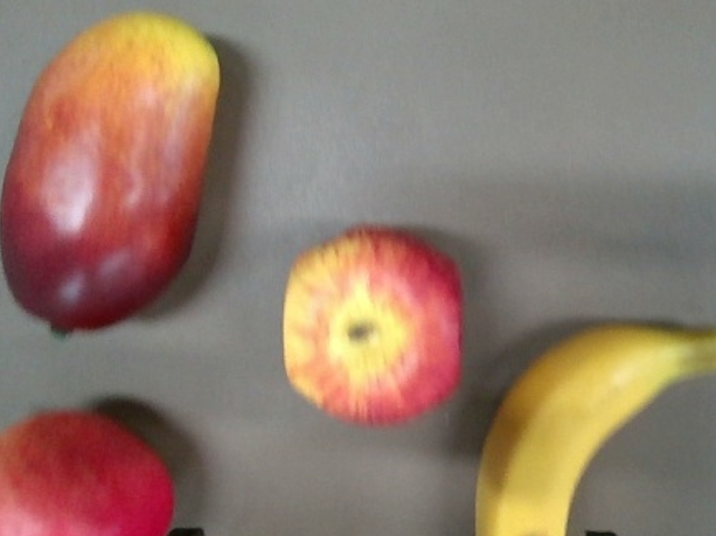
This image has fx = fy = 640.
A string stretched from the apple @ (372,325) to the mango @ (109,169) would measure 10.2 centimeters.
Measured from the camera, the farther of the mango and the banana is the banana.
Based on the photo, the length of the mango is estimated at 11.3 centimeters.
